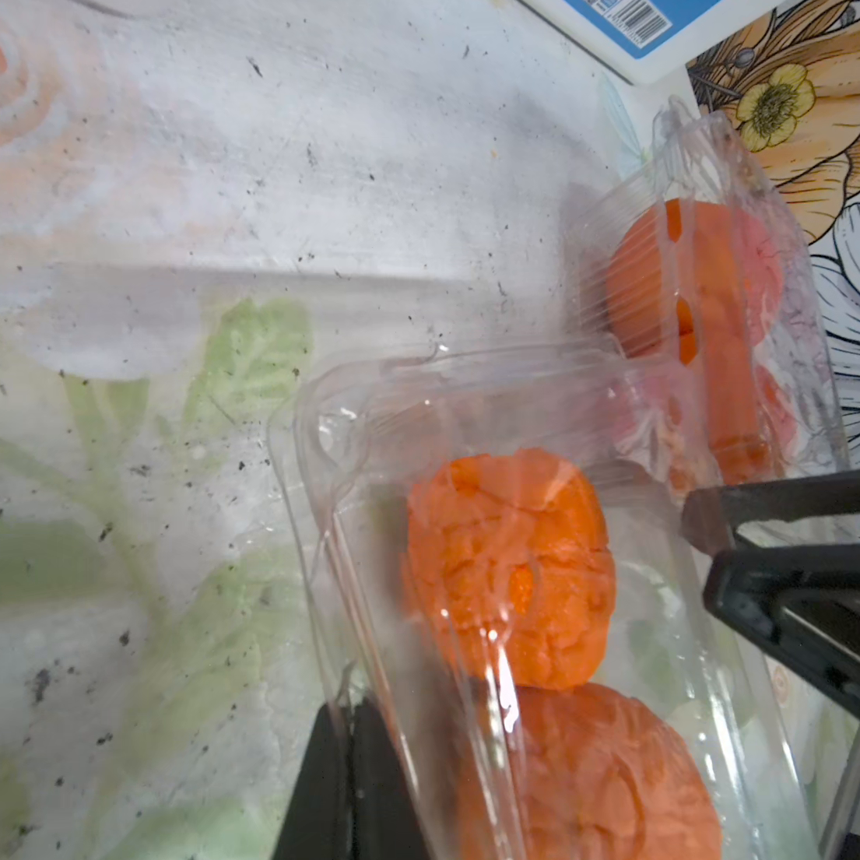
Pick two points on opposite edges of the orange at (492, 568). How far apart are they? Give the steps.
True size: about 6.0 cm
Edge pixels: (407, 568), (613, 568)
Size in pixels = 613 - 407 = 206 px
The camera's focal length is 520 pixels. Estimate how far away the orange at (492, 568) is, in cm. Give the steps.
Distance from the camera = focal length * true size / size in pixels = 520 * 6.0 / 206 = 15.1 cm
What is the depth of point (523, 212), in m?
0.242
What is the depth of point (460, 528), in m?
0.145
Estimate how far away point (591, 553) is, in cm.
15.0
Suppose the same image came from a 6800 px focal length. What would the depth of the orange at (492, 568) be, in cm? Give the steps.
Distance from the camera = focal length * true size / size in pixels = 6800 * 6.0 / 206 = 198.1 cm
